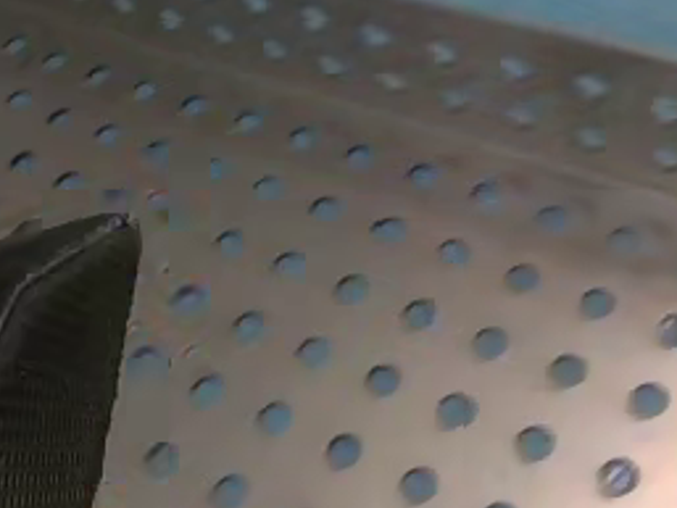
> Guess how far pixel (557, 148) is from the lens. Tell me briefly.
20.3 cm or so.
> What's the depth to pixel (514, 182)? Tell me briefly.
Roughly 20.6 cm.
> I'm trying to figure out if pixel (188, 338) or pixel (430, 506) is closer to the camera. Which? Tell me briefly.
Pixel (430, 506), by the look of it.
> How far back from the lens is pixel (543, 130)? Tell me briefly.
About 20.3 cm from the camera.
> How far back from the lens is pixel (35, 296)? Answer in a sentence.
I'd say 8.1 cm.
